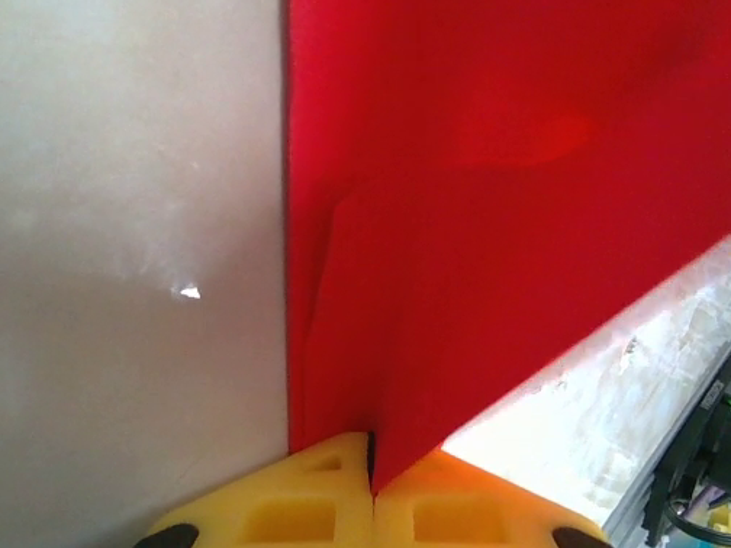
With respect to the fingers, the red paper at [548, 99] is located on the right.
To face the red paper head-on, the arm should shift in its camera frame up.
